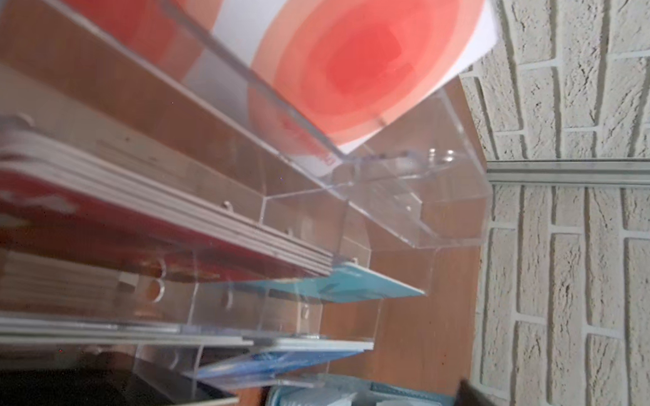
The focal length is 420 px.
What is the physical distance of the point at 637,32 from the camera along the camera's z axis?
1.758ft

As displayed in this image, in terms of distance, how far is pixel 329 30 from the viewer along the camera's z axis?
8.5 centimetres

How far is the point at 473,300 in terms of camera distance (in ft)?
2.500

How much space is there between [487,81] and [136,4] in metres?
0.659

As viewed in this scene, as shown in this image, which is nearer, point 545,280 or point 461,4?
point 461,4

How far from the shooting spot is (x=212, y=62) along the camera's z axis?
0.077 meters

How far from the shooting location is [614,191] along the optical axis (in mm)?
809

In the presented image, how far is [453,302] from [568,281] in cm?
27.2

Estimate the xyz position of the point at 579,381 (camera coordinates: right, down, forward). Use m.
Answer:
(0.372, 0.248, 0.746)

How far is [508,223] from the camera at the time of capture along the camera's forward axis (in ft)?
2.810

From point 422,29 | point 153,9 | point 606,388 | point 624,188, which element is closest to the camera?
point 153,9

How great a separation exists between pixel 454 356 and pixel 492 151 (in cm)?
36.6

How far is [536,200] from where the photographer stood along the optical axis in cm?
84.9

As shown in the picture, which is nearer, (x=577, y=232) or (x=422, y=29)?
(x=422, y=29)

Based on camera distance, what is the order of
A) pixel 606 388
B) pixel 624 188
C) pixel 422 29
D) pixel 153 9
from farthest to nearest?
pixel 624 188 → pixel 606 388 → pixel 422 29 → pixel 153 9

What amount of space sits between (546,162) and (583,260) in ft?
0.537

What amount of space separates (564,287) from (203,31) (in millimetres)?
839

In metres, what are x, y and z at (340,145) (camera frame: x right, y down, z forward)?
(0.003, -0.015, 0.119)

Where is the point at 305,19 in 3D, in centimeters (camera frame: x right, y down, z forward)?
(-0.4, -3.3, 8.0)

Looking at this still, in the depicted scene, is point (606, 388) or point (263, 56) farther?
point (606, 388)

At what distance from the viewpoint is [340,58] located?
0.305ft

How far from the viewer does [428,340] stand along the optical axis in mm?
522

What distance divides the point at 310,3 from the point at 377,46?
23 mm
